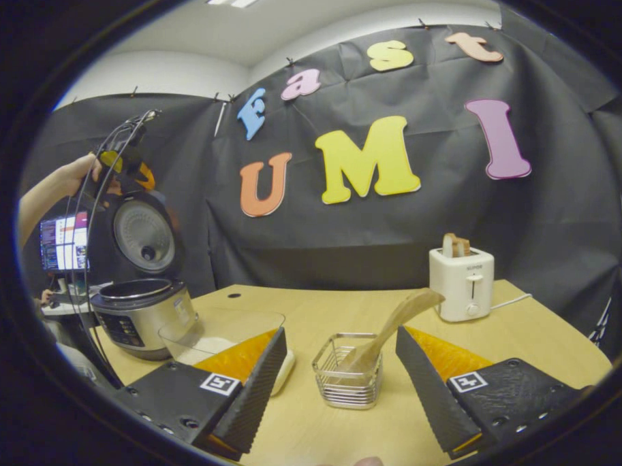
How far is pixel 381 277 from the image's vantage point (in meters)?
0.71

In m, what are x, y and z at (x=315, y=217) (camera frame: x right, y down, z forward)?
(0.017, -0.066, 0.822)

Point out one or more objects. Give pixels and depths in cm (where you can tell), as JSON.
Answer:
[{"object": "wooden spoon", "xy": [397, 322]}, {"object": "wire chopstick holder", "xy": [346, 383]}, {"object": "white toaster", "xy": [462, 284], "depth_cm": 38.0}, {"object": "clear bowl", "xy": [223, 327]}, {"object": "wooden table", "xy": [516, 337], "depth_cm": 24.4}, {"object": "rice cooker", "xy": [139, 311]}]

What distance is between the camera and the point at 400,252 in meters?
0.66

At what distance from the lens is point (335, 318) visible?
56.1 cm

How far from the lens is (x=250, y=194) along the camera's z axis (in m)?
1.04

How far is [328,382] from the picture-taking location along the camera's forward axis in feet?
0.71

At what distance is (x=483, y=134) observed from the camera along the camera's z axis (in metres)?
0.46

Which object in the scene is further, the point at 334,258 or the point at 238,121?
the point at 238,121

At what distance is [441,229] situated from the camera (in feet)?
1.90

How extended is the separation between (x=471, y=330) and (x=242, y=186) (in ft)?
3.67

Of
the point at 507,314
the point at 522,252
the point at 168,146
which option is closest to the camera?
the point at 507,314

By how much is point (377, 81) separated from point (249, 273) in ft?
3.66

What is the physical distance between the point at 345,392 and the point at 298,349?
21.6 centimetres

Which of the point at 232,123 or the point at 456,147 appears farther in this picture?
the point at 232,123

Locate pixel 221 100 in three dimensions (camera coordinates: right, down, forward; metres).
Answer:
(-0.666, -1.077, 1.243)

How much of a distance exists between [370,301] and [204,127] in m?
1.49

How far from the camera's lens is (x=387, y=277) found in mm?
698
